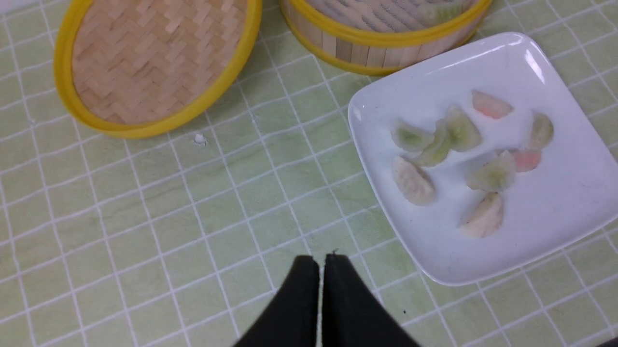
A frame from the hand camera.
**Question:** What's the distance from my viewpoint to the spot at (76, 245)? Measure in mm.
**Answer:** 461

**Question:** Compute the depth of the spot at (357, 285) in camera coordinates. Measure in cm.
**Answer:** 9.7

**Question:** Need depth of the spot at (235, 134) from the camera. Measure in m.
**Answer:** 0.492

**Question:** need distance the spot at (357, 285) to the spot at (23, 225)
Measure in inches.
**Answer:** 19.4

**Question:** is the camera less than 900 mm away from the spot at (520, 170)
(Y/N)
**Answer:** Y.

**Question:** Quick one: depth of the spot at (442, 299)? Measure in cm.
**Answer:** 43.3

